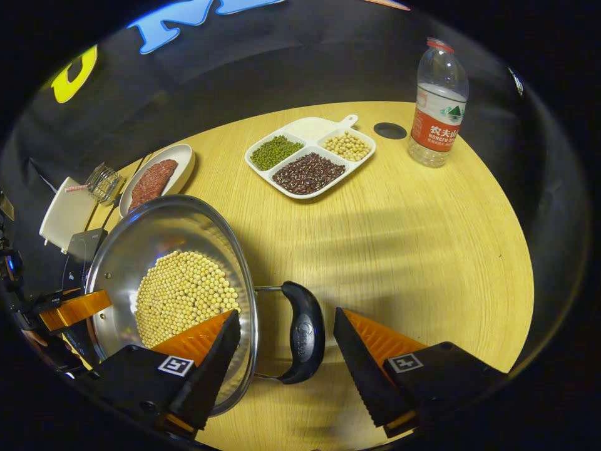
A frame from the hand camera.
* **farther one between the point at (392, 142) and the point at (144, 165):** point at (144, 165)
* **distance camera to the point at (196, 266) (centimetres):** 21.5
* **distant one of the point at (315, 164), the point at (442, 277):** point at (315, 164)
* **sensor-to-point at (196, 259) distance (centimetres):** 22.1
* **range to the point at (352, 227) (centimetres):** 19.9
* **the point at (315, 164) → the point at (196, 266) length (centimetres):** 20.7
